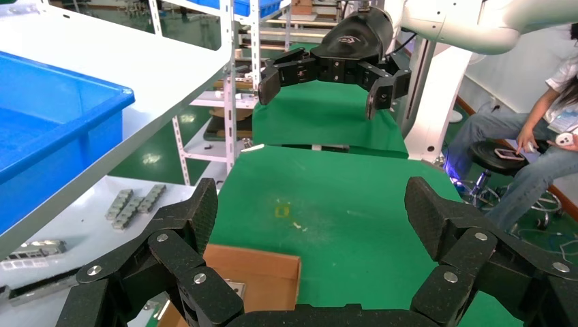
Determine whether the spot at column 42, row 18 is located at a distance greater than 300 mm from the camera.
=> Yep.
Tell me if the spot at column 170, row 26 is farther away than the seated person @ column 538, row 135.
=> Yep.
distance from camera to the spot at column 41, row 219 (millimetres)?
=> 259 mm.
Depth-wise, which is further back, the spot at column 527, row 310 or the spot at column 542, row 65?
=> The spot at column 542, row 65.
